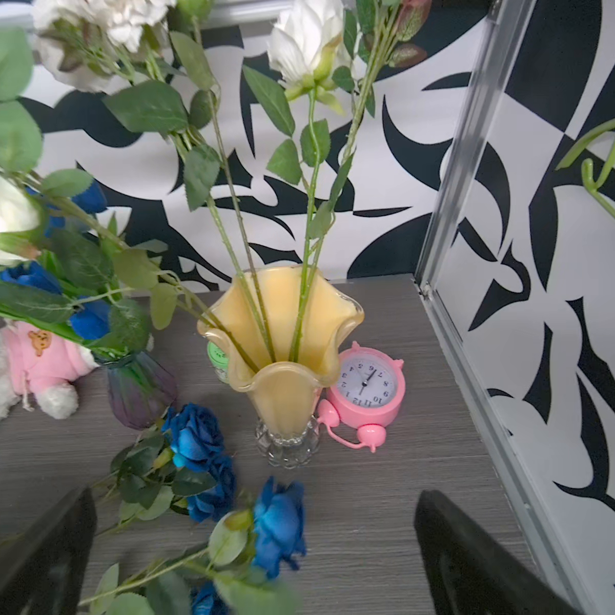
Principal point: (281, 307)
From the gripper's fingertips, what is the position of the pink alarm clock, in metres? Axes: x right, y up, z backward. (0.136, -0.044, -0.384)
